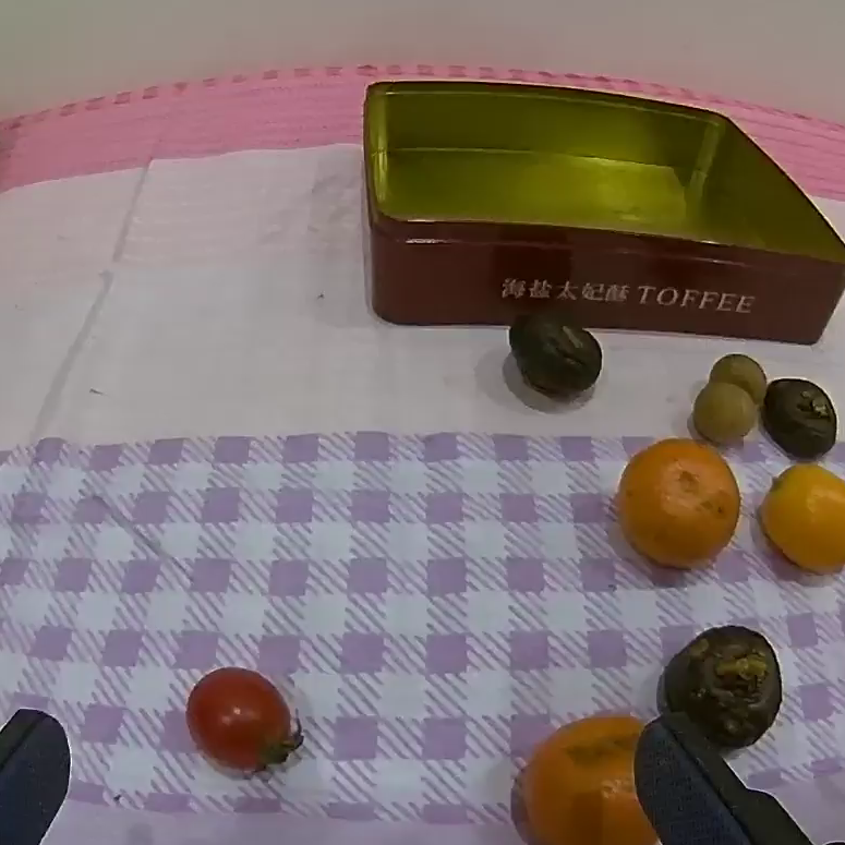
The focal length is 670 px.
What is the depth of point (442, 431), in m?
0.246
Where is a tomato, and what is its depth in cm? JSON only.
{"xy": [240, 723], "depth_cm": 16.6}
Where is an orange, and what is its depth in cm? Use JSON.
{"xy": [676, 502], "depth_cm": 19.0}
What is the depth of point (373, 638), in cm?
20.2
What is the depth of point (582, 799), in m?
0.141
